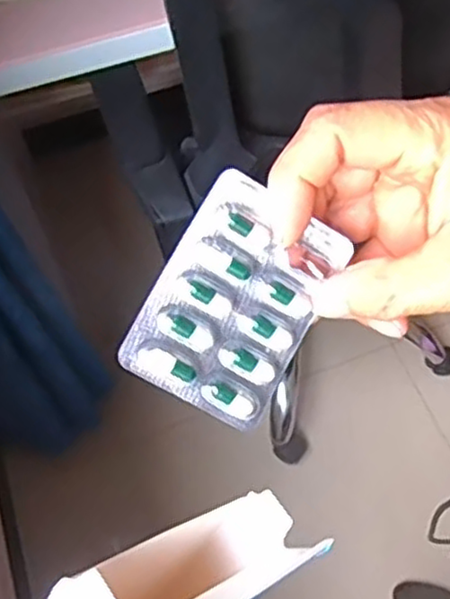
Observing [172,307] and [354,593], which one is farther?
[354,593]

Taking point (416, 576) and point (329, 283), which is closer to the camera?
point (329, 283)

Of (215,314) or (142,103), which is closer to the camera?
(215,314)

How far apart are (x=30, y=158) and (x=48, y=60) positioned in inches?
30.59

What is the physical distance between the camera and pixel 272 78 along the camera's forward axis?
0.646m

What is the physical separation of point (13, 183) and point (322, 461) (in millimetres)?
756

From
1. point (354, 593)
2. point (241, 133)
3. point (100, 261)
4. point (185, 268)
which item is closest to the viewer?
point (185, 268)

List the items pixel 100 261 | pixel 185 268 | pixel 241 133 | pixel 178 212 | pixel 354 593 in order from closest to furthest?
pixel 185 268, pixel 241 133, pixel 178 212, pixel 354 593, pixel 100 261

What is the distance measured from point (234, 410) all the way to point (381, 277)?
0.069 meters

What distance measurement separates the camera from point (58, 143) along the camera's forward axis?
5.219ft

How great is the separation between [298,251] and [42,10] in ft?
2.459

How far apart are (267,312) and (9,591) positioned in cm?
100.6

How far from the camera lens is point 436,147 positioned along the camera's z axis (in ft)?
0.743

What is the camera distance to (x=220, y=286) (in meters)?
0.245

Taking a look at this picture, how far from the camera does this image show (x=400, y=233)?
0.266m

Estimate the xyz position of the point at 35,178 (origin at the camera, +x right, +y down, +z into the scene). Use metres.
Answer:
(-0.424, -0.272, 1.561)

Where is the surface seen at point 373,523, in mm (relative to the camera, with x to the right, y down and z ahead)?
(261, 393, 1250)

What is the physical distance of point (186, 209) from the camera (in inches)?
29.51

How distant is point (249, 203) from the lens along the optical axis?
24.1 centimetres

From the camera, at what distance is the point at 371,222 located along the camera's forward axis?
0.271 meters

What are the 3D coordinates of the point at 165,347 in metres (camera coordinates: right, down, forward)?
(-0.020, 0.016, 0.243)

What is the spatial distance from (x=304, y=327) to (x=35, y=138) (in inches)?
56.71

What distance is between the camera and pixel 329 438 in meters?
1.315
